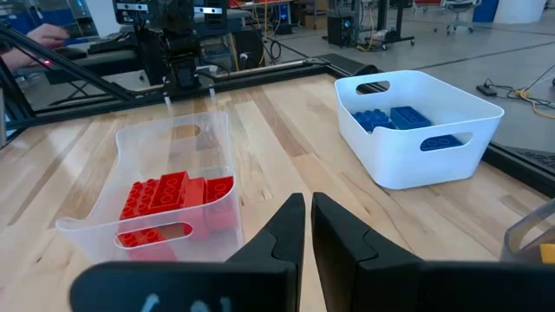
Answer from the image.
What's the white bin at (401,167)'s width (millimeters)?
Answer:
Somewhere near 189 mm.
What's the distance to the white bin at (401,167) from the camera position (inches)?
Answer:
Somewhere near 12.1 in.
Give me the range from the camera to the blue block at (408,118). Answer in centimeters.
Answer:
I'd say 41.5 cm.
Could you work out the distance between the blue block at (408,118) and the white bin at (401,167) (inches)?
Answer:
Estimated: 5.5 in.
